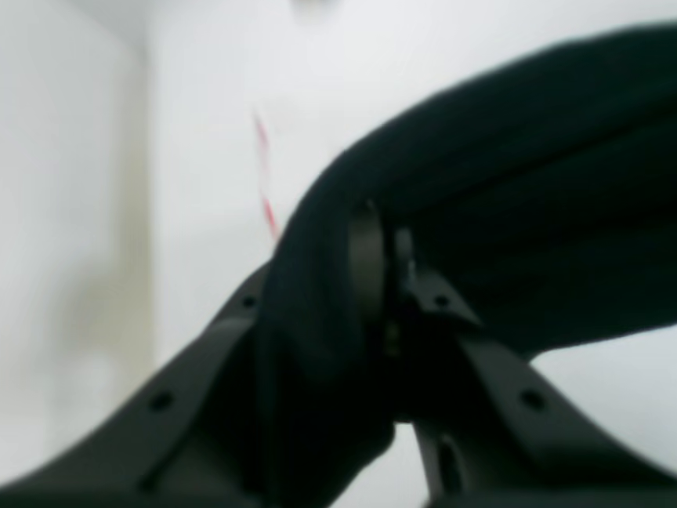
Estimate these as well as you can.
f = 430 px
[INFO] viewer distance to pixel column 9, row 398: 0.459 meters
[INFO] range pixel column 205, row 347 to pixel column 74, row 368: 0.523 meters
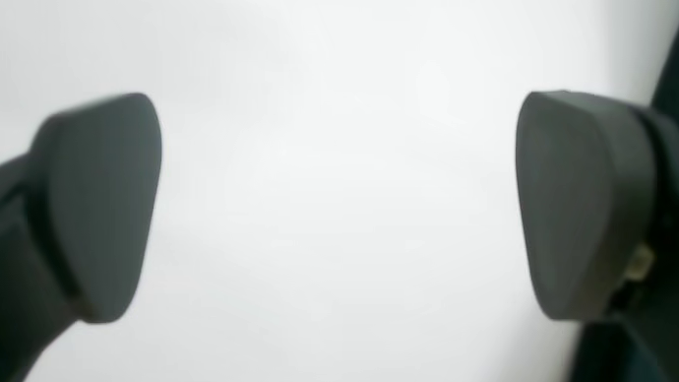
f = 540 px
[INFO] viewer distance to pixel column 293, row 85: 0.200 meters
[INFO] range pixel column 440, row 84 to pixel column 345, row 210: 0.058 meters
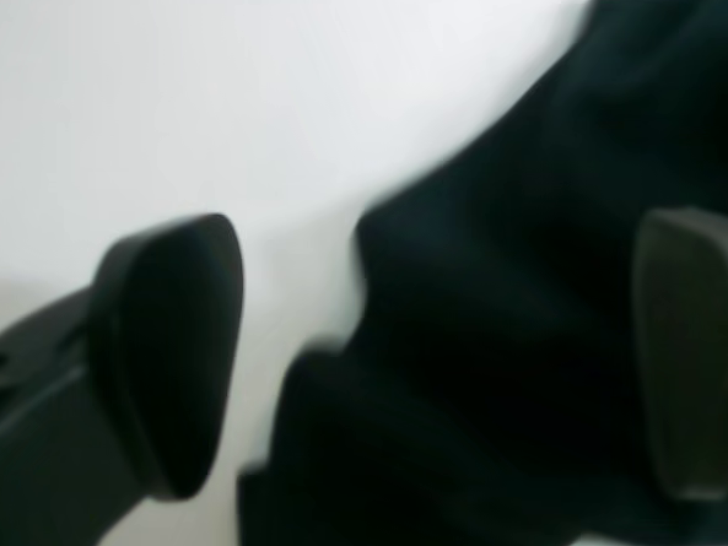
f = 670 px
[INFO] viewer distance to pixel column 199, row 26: 0.152 meters
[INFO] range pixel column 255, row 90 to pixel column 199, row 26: 0.020 meters
